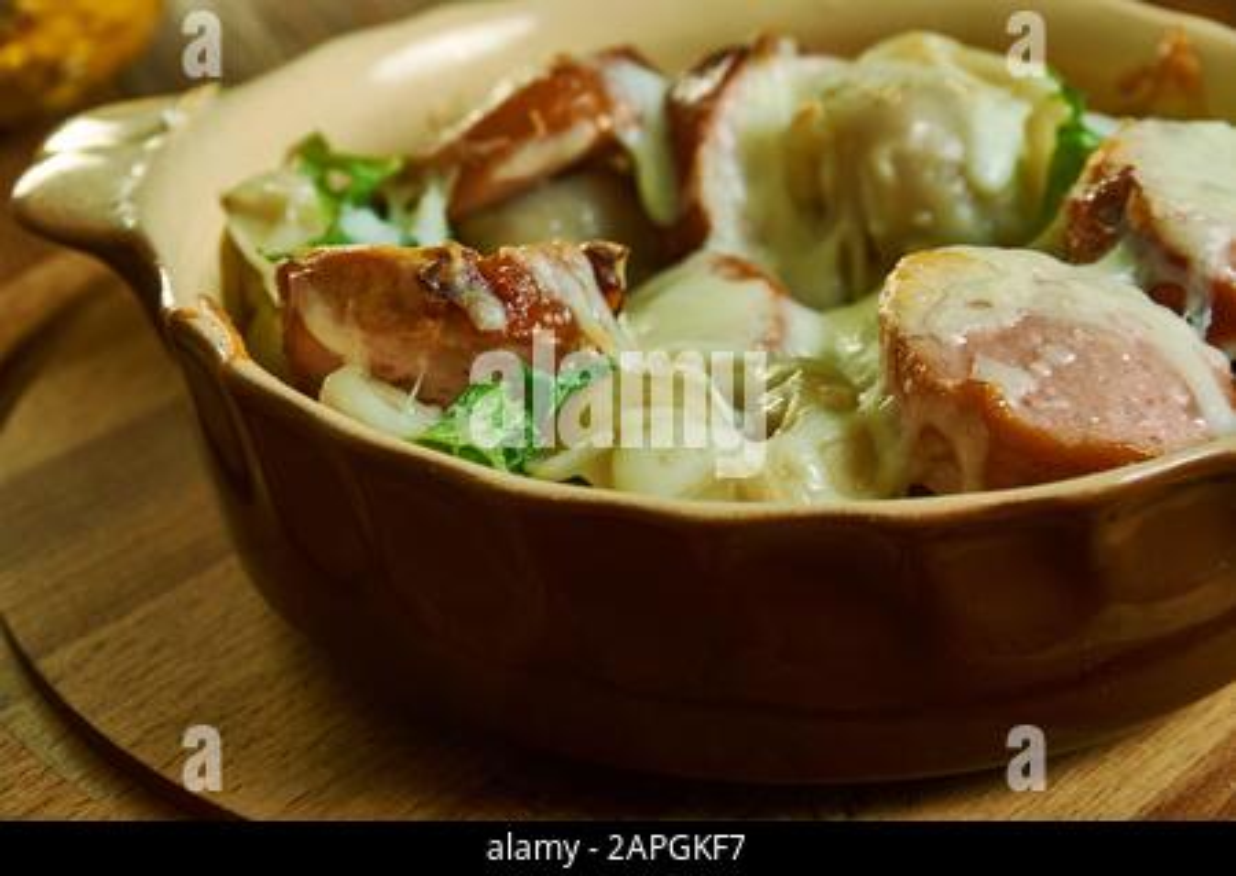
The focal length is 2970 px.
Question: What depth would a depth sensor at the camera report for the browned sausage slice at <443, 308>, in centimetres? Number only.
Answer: 39.5

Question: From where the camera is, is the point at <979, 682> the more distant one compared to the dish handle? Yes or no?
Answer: No.

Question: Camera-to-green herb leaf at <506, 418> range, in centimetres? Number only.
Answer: 39.1

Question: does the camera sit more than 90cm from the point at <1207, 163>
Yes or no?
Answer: No.

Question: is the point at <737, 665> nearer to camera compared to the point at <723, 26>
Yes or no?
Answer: Yes.

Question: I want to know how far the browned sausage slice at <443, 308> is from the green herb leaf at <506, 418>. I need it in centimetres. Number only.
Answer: 1.7

